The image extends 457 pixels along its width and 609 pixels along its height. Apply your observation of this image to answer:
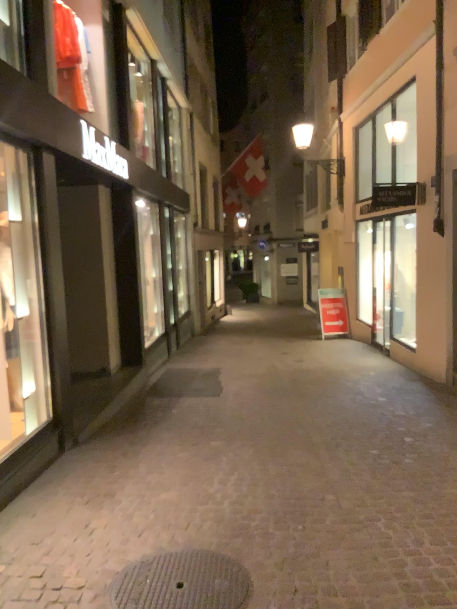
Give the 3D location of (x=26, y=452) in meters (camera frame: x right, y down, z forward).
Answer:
(-1.50, 1.15, 3.82)

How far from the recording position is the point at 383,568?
2691 millimetres

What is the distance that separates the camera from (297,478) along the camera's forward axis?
3.85 metres

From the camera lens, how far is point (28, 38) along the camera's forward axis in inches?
163

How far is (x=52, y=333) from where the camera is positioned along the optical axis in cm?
445

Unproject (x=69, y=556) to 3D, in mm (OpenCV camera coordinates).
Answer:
(-876, 1431, 2828)

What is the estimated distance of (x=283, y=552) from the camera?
9.38 feet

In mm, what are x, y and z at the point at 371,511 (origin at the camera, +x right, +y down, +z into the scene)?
(928, 1379, 3301)

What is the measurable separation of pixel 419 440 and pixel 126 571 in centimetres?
289

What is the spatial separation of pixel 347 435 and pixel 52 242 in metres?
3.17

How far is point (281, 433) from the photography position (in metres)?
4.89

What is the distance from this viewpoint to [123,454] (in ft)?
14.4

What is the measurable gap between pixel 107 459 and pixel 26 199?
7.28 ft

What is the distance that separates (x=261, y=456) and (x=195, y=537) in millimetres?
1366

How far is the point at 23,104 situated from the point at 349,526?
3.65 m

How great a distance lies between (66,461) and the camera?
4.18m

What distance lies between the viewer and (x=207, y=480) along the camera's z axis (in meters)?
3.82
